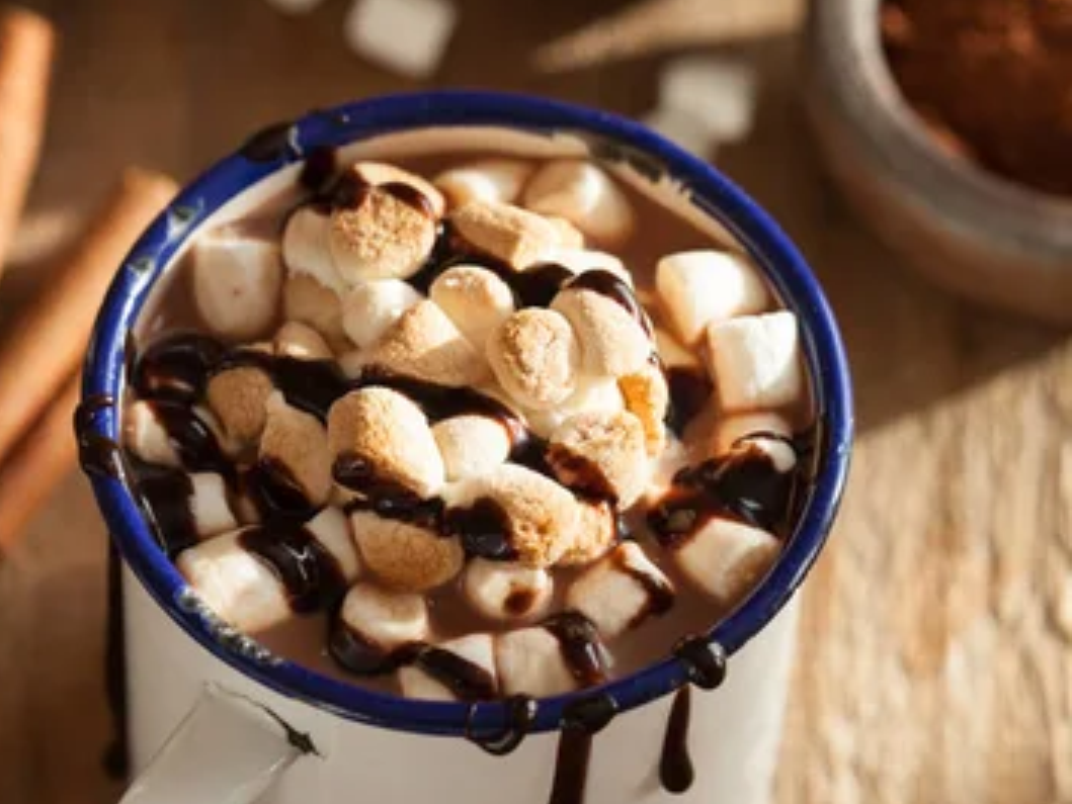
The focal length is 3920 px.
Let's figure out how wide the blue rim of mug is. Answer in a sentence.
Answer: The width of the blue rim of mug is 8.3 centimetres.
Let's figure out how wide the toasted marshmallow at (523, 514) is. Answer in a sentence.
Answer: The width of the toasted marshmallow at (523, 514) is 1.2 centimetres.
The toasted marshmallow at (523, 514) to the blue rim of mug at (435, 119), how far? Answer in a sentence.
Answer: The toasted marshmallow at (523, 514) and the blue rim of mug at (435, 119) sit about 5.9 centimetres from each other.
